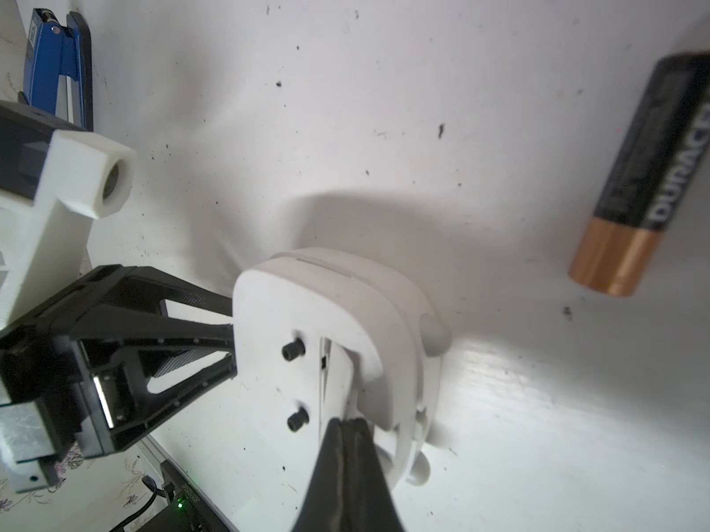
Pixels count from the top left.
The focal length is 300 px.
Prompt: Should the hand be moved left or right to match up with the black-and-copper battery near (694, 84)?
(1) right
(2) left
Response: 1

